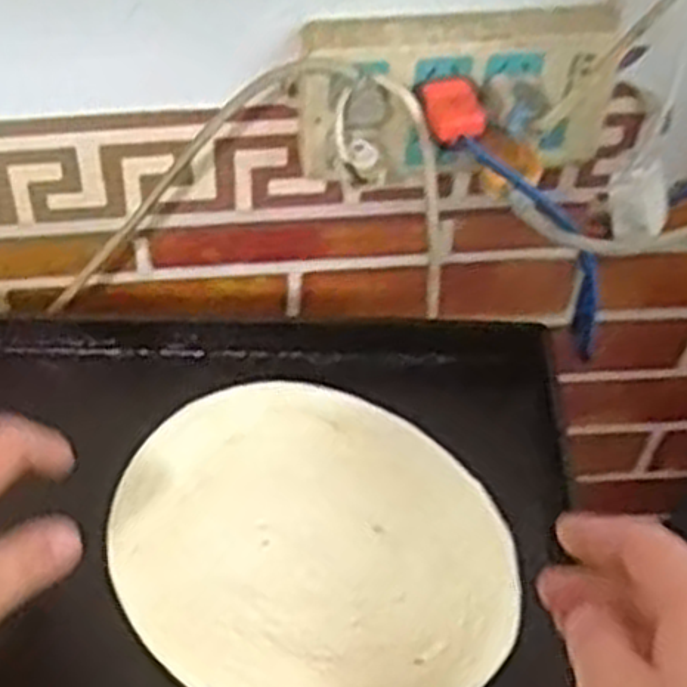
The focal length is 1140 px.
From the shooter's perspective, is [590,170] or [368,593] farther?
[590,170]

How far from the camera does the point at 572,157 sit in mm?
749

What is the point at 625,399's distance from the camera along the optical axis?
1.01 m

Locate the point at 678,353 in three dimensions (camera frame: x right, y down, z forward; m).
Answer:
(0.271, 0.010, 0.959)

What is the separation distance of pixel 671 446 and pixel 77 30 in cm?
63.1

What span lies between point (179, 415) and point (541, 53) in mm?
297

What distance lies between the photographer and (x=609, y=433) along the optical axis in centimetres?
104.1

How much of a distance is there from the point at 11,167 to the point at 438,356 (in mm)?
303

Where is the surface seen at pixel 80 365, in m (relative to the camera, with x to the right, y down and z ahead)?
(-0.161, 0.013, 0.688)

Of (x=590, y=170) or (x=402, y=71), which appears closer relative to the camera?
(x=402, y=71)

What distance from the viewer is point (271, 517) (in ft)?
1.99

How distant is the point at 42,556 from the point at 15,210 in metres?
0.37

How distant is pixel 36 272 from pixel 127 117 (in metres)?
0.15

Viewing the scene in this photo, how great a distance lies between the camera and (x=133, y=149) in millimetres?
749

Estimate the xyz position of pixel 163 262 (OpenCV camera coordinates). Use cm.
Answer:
(-13.0, -5.8, 82.0)

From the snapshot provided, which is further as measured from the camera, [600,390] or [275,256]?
[600,390]

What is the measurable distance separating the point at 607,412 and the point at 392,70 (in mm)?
454

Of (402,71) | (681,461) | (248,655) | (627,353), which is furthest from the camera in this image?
(681,461)

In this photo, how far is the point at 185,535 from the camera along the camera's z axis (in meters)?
0.60

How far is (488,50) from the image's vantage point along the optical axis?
0.68 meters

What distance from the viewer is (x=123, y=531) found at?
0.59 m

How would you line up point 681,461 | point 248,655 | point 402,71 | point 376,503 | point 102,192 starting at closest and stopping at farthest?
point 248,655, point 376,503, point 402,71, point 102,192, point 681,461

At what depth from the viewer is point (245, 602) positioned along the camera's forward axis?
1.877 ft
